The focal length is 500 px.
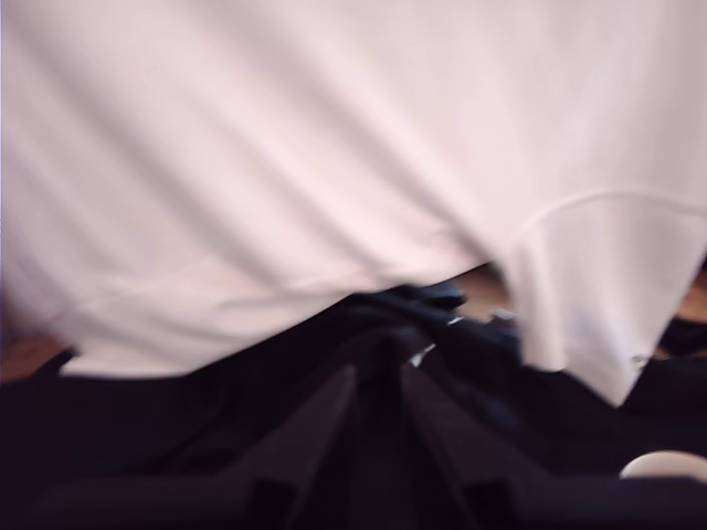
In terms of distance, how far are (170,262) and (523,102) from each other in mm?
270

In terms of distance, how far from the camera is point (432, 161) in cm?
34.0

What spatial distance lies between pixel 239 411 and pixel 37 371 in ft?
0.546

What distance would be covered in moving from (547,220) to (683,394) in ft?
0.622

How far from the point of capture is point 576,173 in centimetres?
35.0

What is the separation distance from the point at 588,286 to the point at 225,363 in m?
0.289

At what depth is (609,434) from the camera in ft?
1.227

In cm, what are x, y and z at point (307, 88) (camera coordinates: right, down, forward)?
(-3.1, -10.8, 31.1)

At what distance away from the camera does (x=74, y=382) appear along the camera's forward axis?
39.7 cm

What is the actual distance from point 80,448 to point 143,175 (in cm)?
19.6

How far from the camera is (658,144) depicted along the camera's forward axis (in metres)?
0.347

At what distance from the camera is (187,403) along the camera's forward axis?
39.2cm

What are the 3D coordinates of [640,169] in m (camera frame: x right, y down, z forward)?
(0.199, -0.066, 0.353)

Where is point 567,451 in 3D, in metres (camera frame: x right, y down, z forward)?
(0.151, 0.136, 0.363)

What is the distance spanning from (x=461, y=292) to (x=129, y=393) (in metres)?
0.334

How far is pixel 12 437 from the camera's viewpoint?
1.155 ft

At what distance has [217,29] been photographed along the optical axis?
0.288 metres

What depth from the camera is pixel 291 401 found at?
382mm
